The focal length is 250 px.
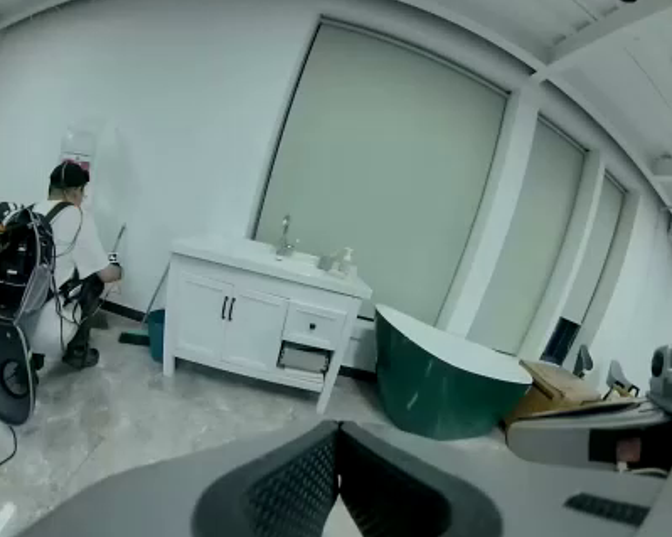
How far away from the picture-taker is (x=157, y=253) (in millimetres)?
1596

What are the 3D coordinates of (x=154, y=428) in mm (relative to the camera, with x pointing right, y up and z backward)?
(-844, -713, -875)

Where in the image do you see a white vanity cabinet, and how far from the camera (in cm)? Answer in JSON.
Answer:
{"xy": [248, 324], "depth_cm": 123.0}

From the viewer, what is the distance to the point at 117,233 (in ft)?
5.06

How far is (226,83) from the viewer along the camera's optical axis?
1.44 m

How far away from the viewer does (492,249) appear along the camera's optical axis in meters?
1.75

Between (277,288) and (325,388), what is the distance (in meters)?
0.63

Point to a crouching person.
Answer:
[61,249]

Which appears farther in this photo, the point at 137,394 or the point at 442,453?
the point at 137,394

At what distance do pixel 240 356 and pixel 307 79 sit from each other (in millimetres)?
1866

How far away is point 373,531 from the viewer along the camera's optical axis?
0.06 meters

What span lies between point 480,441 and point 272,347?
1577 millimetres

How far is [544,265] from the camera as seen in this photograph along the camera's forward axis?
1970mm

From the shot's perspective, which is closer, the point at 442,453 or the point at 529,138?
the point at 442,453

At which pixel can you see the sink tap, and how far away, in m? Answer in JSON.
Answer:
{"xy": [283, 243], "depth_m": 1.583}

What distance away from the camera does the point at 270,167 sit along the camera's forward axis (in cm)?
168.7

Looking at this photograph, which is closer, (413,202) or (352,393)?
(352,393)

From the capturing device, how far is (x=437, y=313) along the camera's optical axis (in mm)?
1986

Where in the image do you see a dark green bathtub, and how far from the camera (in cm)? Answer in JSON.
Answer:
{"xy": [445, 379], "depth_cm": 118.0}

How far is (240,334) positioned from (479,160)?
2079mm

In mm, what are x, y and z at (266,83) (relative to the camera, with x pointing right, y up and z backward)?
(-440, 1216, -1462)
